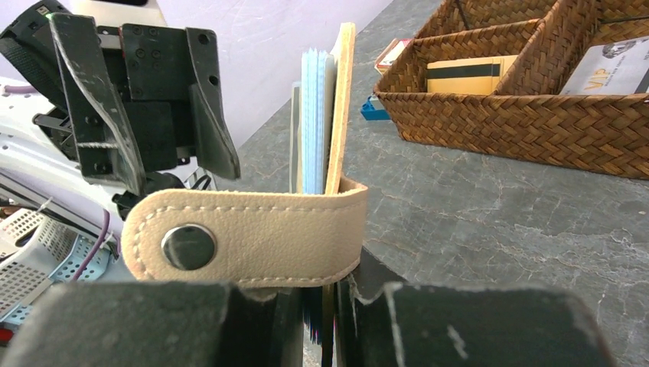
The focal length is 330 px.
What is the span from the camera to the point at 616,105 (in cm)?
20.5

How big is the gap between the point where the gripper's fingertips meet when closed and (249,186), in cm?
46.1

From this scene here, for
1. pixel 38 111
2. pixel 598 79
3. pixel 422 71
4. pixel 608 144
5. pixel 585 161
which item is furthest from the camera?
pixel 422 71

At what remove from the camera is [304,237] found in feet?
0.234

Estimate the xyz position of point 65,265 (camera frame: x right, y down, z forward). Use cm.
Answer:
(-54.6, 17.2, 69.5)

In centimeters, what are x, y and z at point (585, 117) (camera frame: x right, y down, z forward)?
(17.9, -4.6, 22.3)

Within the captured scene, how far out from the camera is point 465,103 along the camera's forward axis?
0.290m

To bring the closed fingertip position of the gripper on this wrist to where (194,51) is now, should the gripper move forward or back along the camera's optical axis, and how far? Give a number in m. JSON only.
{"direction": "forward", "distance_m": 0.081}

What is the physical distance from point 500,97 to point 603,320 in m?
0.166

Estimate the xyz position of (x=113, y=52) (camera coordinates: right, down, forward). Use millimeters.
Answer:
(-136, -86, 213)

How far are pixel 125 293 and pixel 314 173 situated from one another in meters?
0.056

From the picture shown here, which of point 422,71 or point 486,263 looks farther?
point 422,71

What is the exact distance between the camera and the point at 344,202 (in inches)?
2.85

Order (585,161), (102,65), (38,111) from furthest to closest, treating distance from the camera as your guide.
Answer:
(38,111) > (585,161) > (102,65)

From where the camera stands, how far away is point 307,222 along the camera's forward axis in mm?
71

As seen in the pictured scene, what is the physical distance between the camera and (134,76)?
0.220 meters

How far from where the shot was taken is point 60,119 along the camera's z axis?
0.322m

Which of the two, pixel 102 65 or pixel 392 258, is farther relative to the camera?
pixel 392 258

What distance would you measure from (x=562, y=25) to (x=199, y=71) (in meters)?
0.315

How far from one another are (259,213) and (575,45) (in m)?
0.390

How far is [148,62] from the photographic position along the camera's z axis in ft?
0.738

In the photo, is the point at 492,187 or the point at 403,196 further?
the point at 403,196

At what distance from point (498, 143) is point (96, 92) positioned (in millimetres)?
311

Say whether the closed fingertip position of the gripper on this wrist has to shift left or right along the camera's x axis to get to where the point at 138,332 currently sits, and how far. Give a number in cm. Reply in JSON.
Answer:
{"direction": "left", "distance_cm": 1.6}

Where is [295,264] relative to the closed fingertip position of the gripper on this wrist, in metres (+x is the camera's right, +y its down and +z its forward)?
(-0.004, 0.001, -0.077)

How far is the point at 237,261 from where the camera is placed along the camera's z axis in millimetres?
69
